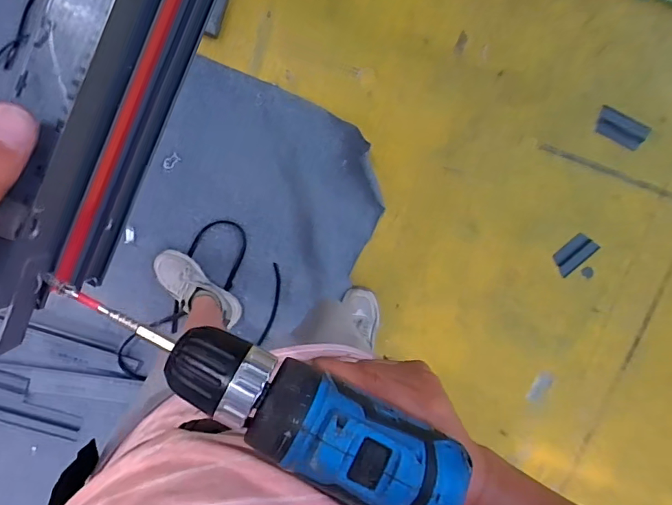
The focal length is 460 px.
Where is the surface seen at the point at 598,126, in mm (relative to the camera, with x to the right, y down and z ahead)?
(673, -322, 1188)

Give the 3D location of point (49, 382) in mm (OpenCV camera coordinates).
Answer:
(-805, 366, 1299)

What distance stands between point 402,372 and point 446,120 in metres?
1.075

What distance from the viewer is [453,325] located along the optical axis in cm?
129.7

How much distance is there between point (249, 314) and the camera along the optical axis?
1.296 metres

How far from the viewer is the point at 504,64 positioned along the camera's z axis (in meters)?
1.189

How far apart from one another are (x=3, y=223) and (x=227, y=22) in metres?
1.145

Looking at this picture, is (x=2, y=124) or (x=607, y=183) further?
(x=607, y=183)

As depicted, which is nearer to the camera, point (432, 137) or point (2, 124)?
point (2, 124)

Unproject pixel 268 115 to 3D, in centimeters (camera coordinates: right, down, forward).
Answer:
(-17.7, -35.7, 121.0)

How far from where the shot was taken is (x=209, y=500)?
265 mm

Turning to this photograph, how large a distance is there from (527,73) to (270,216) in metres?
0.766

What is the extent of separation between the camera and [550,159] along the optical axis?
1.222 m

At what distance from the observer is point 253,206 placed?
1.256 metres

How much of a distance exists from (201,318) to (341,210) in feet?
1.495

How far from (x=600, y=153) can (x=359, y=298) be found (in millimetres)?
733

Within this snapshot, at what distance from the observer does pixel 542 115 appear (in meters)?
1.211

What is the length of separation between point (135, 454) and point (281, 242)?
0.986 m

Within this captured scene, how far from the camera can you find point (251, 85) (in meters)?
1.197

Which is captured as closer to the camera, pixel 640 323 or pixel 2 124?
pixel 2 124

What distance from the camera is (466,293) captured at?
127.5cm
